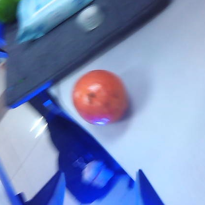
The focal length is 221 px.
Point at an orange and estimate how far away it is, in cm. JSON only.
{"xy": [100, 97], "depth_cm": 28.2}
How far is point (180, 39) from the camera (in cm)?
33.3
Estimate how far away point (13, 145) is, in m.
1.854
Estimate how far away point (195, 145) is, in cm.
25.6
